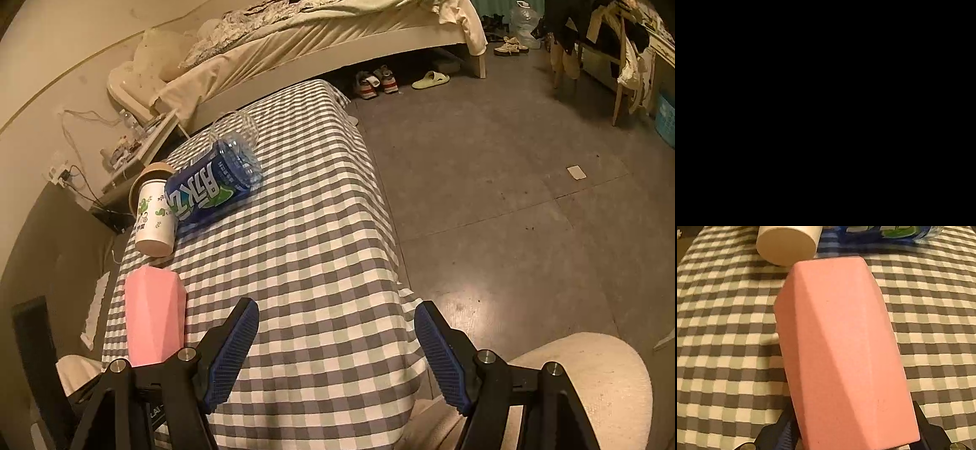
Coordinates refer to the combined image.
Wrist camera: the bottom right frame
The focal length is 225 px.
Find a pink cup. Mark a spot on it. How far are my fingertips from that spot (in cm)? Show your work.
Where the fingertips would meet: at (851, 407), depth ≈ 13.1 cm
Pink cup: at (846, 351), depth ≈ 9.4 cm
Forward = object depth − fingertip depth = 9.4 − 13.1 = -3.7 cm
Right of the fingertips ≈ -0.2 cm
Down from the fingertips ≈ -3.4 cm
Total distance = √(forward² + right² + down²) = √((-3.7)² + (-0.2)² + (-3.4)²) = 5.0 cm
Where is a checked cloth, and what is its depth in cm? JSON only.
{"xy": [951, 332], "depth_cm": 17.0}
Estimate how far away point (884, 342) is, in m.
0.10
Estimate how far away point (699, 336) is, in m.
0.15
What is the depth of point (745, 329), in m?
0.16
